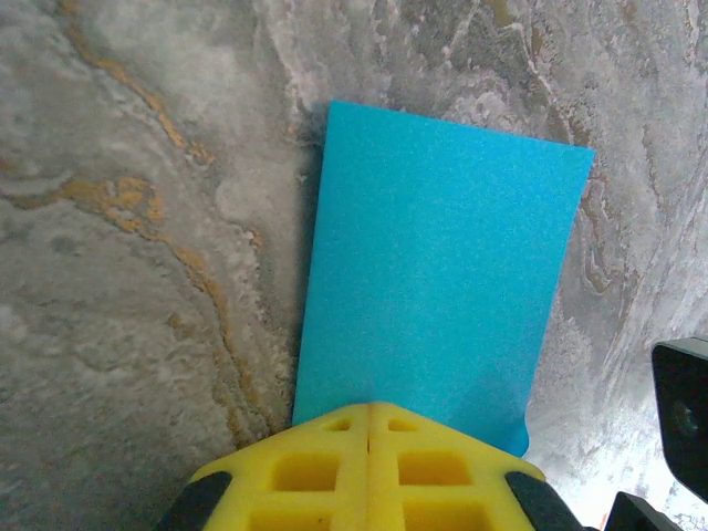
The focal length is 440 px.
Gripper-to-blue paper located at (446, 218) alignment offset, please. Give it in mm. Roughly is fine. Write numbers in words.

right by fifteen millimetres / up by forty-four millimetres

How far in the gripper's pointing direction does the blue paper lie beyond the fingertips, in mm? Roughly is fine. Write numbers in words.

ten millimetres

